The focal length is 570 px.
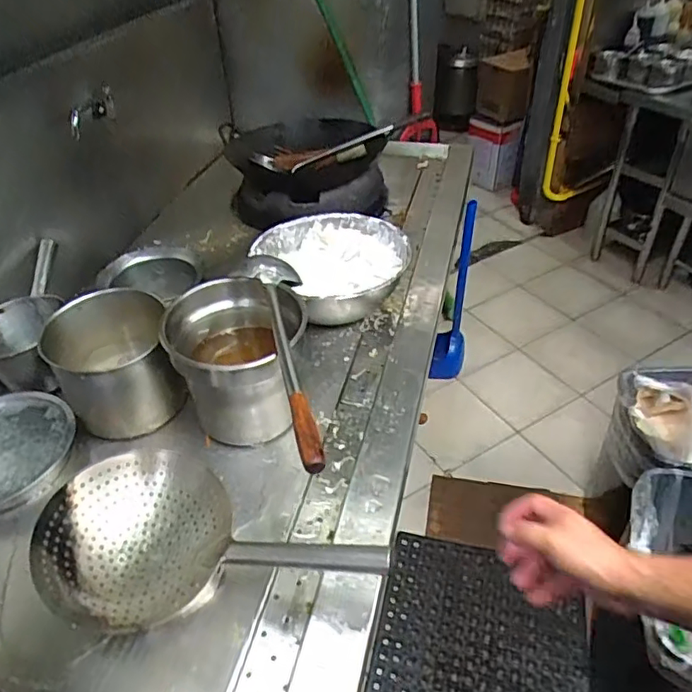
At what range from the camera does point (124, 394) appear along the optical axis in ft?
3.096

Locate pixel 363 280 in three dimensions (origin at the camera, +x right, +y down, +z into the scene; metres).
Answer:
(0.037, -0.138, 1.197)

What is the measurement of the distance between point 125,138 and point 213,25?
0.423m

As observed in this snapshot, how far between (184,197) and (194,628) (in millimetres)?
1294

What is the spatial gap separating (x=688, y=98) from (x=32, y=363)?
247.3 cm

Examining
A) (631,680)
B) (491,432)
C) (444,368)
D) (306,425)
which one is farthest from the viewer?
(444,368)

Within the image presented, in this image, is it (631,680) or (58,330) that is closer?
(58,330)

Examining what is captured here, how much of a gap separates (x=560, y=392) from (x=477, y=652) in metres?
1.020

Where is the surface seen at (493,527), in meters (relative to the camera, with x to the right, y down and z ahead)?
(0.425, 0.523, 1.655)

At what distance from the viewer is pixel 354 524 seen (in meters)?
0.836

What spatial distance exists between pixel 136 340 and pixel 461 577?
1063 millimetres

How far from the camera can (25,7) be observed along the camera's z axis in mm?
1299

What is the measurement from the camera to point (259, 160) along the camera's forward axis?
1578 mm

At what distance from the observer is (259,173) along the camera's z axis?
156.1 centimetres

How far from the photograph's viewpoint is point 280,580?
2.593ft

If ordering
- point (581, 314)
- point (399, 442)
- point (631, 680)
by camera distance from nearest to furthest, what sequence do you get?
point (399, 442)
point (631, 680)
point (581, 314)

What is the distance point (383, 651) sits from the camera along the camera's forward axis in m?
1.387

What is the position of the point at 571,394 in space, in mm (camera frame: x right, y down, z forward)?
(818, 176, 2086)

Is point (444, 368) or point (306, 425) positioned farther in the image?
point (444, 368)

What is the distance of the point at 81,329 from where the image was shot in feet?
3.360

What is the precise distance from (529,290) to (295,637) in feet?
6.950

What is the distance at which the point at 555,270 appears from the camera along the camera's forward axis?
271.9 cm

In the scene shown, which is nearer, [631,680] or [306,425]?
[306,425]
